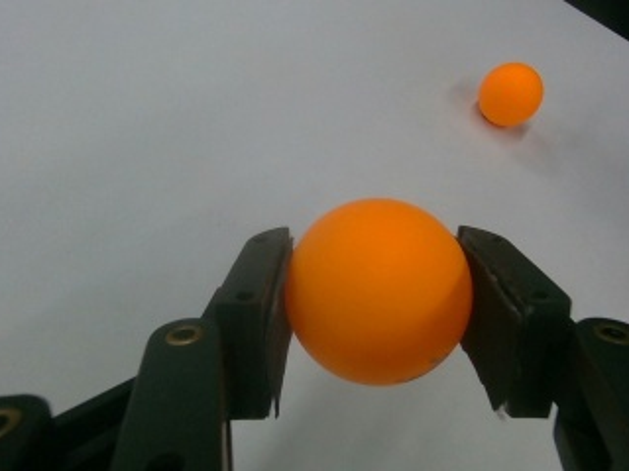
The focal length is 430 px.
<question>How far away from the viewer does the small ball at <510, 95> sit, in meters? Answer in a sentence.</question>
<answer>The distance between the lens and the small ball at <510, 95> is 0.259 meters.</answer>
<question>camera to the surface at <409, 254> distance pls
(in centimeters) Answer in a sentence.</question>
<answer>Measured from the camera, the surface at <409, 254> is 6.9 centimeters away.</answer>
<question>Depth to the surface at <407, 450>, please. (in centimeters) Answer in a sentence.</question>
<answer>The surface at <407, 450> sits 16.7 centimeters from the camera.</answer>
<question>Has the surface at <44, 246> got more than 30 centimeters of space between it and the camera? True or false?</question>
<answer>false</answer>
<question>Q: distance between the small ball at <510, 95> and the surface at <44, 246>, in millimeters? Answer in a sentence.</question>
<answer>The segment joining the small ball at <510, 95> and the surface at <44, 246> has a length of 263 millimeters.</answer>
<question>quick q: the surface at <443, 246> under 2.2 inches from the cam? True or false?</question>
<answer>false</answer>
